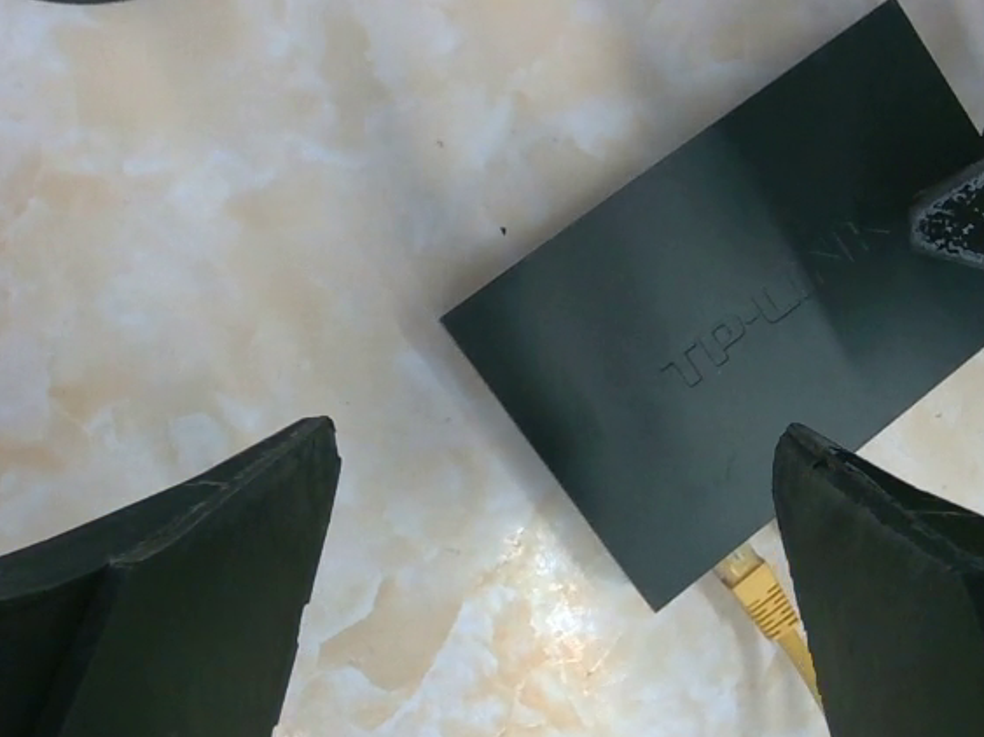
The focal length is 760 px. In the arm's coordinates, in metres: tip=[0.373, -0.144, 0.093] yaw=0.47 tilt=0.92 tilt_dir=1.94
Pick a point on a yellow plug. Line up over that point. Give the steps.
Yellow plug: pixel (743, 571)
Where the gripper would land: (521, 427)
Error right in the picture ≈ 0.066 m
Error up in the picture ≈ -0.042 m
Picture right, in the arm's axes = (cos(yaw), sin(yaw)) = (cos(0.47), sin(0.47)) = (0.892, 0.453)
Picture up, in the arm's axes = (-sin(yaw), cos(yaw)) = (-0.453, 0.892)
Move = error right × picture right + error up × picture up = 0.066 × (0.892, 0.453) + (-0.042) × (-0.453, 0.892) = (0.078, -0.008) m
Target = tip + move = (0.373, -0.144) + (0.078, -0.008) = (0.451, -0.152) m
Length of the move = √(0.078² + (-0.008)²) = 0.078 m
Lined up to begin with (within 0.02 m)? 0.078 ≥ 0.02, so no
